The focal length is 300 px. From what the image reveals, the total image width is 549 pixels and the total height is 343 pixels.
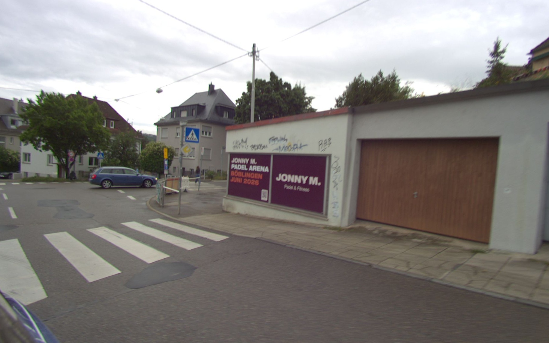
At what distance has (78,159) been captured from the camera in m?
42.2

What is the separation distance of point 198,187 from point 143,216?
13.3 metres

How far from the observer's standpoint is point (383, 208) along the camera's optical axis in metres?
8.06

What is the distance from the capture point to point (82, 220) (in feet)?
29.3

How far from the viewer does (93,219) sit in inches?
364

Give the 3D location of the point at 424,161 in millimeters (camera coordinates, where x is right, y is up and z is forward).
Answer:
(3665, 226, 7393)

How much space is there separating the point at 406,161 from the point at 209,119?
118ft

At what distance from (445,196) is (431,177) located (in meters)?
0.53

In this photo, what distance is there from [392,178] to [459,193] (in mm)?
1578

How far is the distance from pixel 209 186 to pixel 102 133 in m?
19.5

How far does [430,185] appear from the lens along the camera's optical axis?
727cm

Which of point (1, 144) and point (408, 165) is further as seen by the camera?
point (1, 144)

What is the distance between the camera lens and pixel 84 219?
368 inches

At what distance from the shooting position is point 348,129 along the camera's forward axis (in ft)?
27.6

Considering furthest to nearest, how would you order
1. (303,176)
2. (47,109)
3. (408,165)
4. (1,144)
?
(1,144) → (47,109) → (303,176) → (408,165)

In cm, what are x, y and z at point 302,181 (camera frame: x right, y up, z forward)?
(91, -31, 978)

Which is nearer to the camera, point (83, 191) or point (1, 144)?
point (83, 191)

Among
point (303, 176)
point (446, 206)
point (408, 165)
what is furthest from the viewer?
point (303, 176)

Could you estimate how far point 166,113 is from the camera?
4894 centimetres

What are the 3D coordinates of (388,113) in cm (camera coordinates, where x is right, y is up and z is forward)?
(299, 148, 788)

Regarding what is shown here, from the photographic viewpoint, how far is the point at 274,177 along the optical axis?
1076 cm

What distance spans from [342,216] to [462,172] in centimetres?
312

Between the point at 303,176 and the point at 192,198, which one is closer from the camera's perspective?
the point at 303,176
